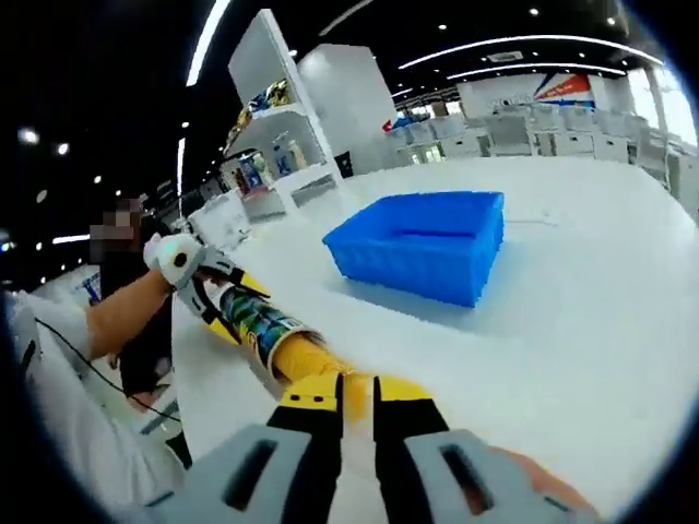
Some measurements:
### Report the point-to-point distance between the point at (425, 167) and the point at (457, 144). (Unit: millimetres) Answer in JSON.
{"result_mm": 1389}

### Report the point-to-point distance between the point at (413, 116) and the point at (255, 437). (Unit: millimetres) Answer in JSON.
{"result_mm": 2856}

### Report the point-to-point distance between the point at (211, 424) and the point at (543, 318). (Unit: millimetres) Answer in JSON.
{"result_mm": 384}

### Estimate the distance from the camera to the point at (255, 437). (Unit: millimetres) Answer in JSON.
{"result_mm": 47}

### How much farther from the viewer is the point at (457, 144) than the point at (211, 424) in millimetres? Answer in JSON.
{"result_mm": 1727}

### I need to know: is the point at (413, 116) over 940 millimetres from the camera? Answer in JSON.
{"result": true}

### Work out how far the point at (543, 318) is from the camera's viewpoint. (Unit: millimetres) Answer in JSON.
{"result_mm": 173}

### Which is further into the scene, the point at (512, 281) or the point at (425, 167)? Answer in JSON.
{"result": "point at (425, 167)"}

